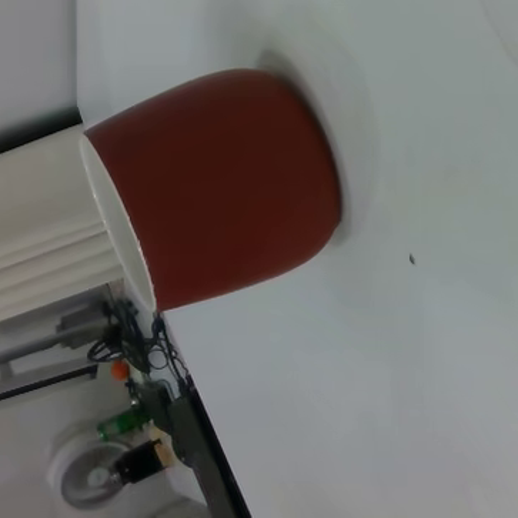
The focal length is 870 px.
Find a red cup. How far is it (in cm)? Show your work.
Pixel: (214, 183)
Opposite edges: (178, 87), (254, 283)
Apparent size = √((254 - 178)² + (283 - 87)²) = 210 px
Real size ≈ 8.9 cm
Depth = focal length × real size / apparent size = 870 × 8.9 / 210 = 36.9 cm
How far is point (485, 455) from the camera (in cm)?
34.1
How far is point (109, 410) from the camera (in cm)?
282.0
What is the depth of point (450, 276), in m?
0.313
